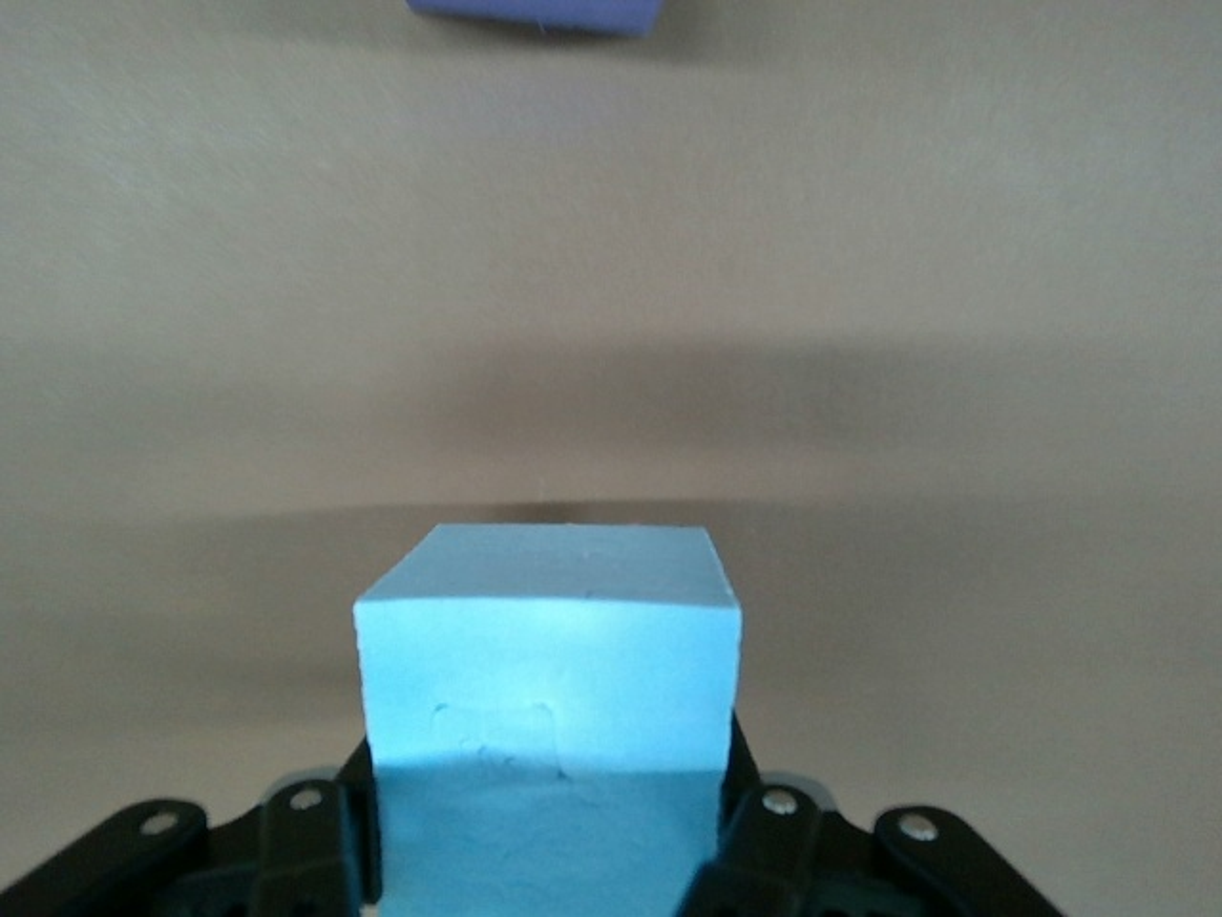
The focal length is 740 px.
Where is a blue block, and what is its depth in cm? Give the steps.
Position in the image: (548, 667)
Edges: (367, 721), (730, 721)
Size in the image = 730 - 367 = 363 px
True size ≈ 5.8 cm
Distance from the camera = focal length · true size / size in the image = 740 · 5.8 / 363 = 11.8 cm
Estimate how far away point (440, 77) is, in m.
0.182
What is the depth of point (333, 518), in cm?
20.6
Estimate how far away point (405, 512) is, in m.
0.208
